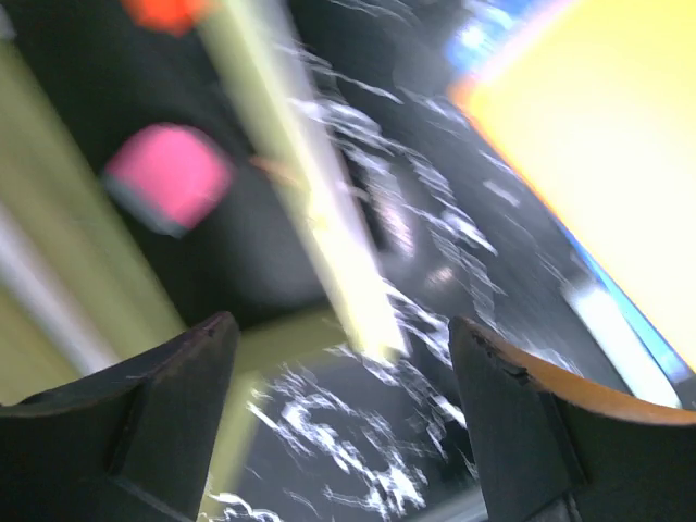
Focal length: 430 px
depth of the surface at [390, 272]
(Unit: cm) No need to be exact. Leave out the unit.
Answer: 29
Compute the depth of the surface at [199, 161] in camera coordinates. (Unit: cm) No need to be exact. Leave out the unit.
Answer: 22
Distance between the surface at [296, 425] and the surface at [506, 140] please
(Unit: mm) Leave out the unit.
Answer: 273
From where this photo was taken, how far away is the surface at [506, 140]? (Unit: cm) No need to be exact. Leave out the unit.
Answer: 24
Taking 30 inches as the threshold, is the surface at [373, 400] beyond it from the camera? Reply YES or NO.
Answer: NO
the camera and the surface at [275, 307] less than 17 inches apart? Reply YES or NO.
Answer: YES
